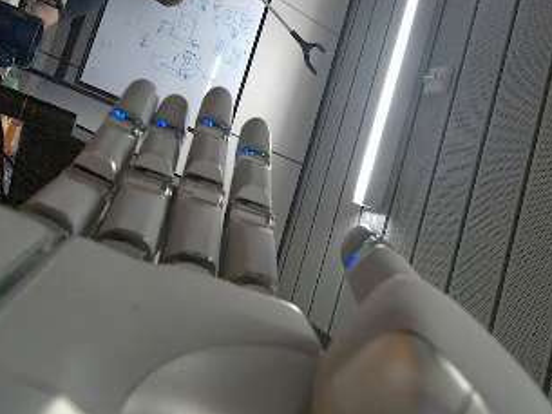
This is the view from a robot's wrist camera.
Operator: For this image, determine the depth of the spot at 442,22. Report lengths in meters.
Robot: Around 1.910 m.
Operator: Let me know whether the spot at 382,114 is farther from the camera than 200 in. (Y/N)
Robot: N.
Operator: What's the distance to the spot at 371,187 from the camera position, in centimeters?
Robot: Around 188.6 cm.
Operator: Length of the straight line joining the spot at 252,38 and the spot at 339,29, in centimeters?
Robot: Around 79.4 cm.
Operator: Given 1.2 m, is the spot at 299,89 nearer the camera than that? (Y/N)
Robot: N.
